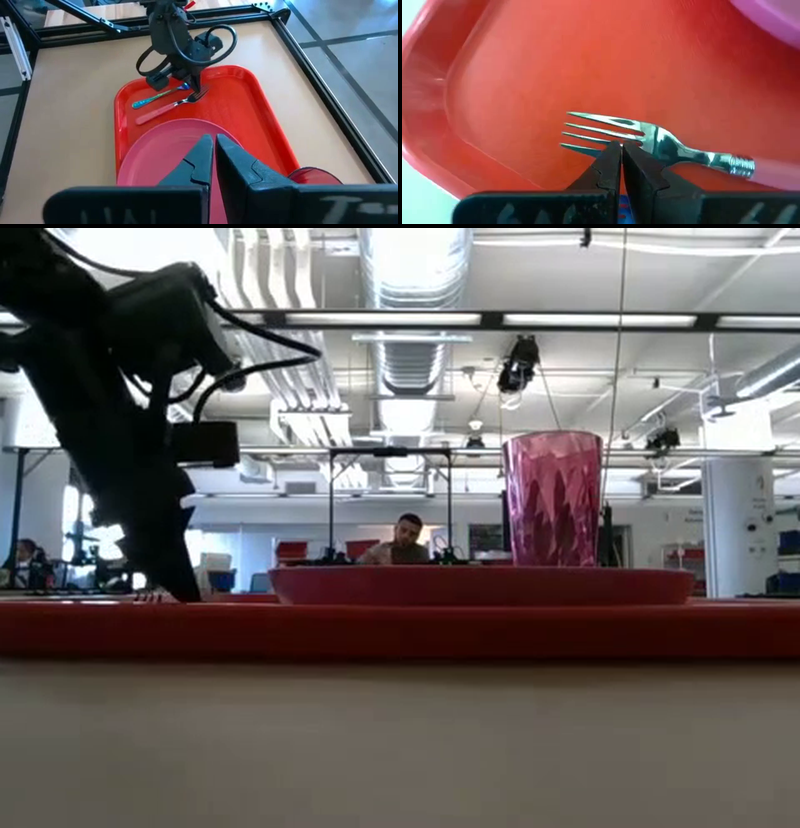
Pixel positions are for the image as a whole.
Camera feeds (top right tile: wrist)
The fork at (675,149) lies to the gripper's right.
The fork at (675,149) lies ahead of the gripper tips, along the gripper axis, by 0.7 in.
